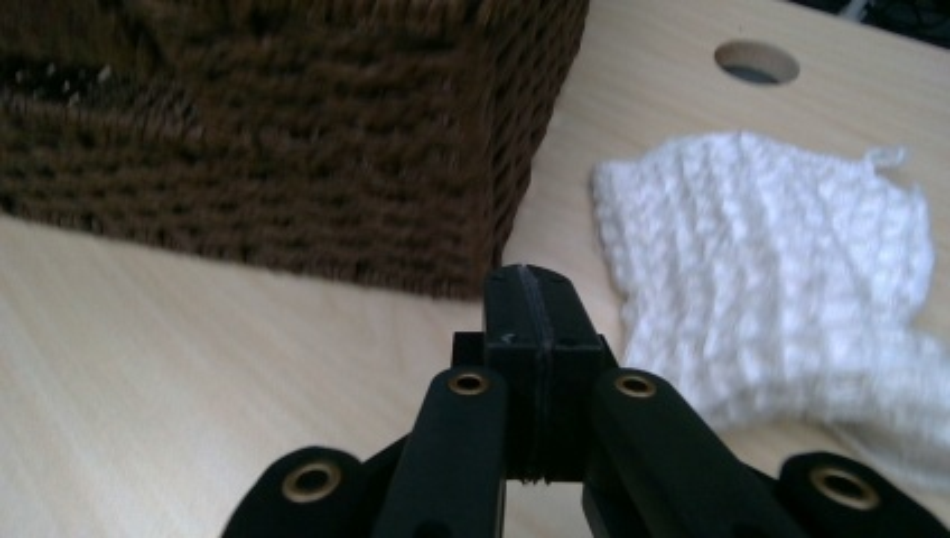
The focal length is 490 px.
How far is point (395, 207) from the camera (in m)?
0.168
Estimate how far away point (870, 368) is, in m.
0.144
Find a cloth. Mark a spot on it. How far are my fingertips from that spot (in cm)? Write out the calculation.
Where the fingertips would meet: at (512, 297), depth ≈ 11.2 cm
Cloth: at (774, 292), depth ≈ 16.0 cm
Forward = object depth - fingertip depth = 16.0 - 11.2 = 4.8 cm
Right of the fingertips ≈ 9.0 cm
Down from the fingertips ≈ 0.1 cm
Distance = √(forward² + right² + down²) = √(4.8² + 9.0² + 0.1²) = 10.2 cm
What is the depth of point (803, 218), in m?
0.169
